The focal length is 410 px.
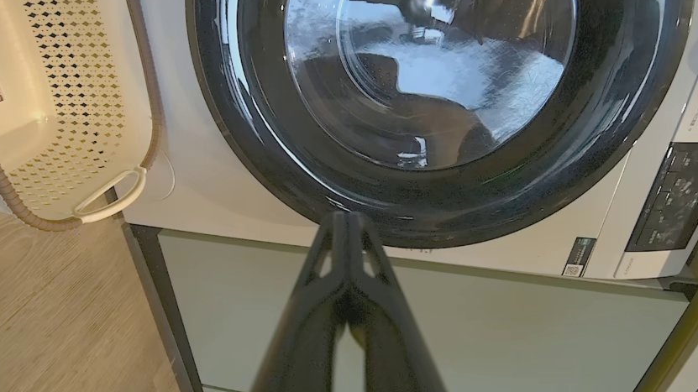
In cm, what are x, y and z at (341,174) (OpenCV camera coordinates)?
(-1.0, -2.7, 50.7)

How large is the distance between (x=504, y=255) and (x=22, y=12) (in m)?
0.67

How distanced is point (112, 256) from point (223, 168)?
289 mm

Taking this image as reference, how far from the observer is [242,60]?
455 mm

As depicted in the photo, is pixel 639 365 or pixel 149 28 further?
pixel 639 365

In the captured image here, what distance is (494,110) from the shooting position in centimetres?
46.3

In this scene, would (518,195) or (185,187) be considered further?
(185,187)

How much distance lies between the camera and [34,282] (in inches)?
21.27

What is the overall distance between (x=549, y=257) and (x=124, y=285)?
0.68 meters

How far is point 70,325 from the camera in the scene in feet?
2.02

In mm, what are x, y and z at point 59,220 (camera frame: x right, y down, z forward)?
(-281, 24, 394)

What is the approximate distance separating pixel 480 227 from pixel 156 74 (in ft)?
1.47

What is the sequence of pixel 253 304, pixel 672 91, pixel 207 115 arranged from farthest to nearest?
pixel 253 304
pixel 207 115
pixel 672 91

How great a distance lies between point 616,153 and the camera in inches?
16.55

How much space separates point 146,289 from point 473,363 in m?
0.60

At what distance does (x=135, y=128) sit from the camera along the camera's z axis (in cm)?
52.2

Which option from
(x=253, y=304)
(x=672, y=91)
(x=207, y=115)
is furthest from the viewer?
(x=253, y=304)

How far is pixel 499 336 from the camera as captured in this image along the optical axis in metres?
0.63

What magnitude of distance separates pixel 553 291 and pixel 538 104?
0.876ft

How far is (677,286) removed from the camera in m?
0.53

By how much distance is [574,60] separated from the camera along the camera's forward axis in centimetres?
41.8

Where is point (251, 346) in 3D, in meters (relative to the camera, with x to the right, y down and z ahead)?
(-0.180, 0.277, 0.777)

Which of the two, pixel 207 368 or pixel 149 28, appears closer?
pixel 149 28
